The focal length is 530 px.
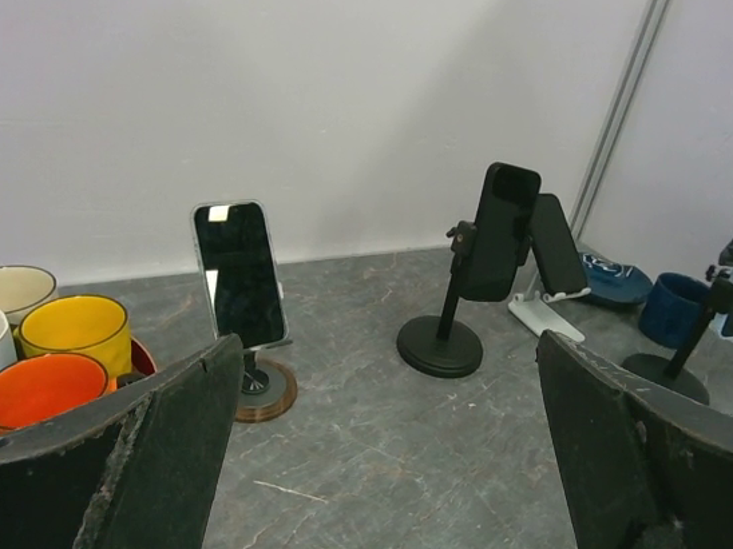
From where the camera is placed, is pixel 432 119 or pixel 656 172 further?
pixel 656 172

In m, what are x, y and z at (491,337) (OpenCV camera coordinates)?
(0.173, 0.087, 0.717)

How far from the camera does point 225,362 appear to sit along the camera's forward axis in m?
0.138

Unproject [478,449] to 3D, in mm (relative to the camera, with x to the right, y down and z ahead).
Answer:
(118, 184, 543)

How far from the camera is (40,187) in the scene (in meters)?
0.659

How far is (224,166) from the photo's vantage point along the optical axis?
738 millimetres

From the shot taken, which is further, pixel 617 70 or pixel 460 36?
pixel 617 70

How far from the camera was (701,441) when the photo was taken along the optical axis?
0.227ft

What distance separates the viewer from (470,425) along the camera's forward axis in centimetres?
57.1

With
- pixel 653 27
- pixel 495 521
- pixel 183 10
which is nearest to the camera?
pixel 495 521

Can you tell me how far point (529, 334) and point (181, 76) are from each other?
570mm

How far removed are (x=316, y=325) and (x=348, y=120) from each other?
309 millimetres

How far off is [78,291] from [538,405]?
0.592m

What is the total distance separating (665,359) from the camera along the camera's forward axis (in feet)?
2.294

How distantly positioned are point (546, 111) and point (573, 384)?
91.2 centimetres

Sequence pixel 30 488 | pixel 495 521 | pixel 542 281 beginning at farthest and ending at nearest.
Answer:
pixel 542 281
pixel 495 521
pixel 30 488

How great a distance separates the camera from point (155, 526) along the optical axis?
9.9cm

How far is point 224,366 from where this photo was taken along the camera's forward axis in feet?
0.447

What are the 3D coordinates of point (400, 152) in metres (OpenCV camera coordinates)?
(0.055, -0.195, 0.843)

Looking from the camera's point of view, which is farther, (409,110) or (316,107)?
(409,110)

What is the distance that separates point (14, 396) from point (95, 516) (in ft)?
1.359

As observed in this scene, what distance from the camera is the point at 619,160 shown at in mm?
996

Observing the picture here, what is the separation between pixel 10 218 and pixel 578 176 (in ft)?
3.132
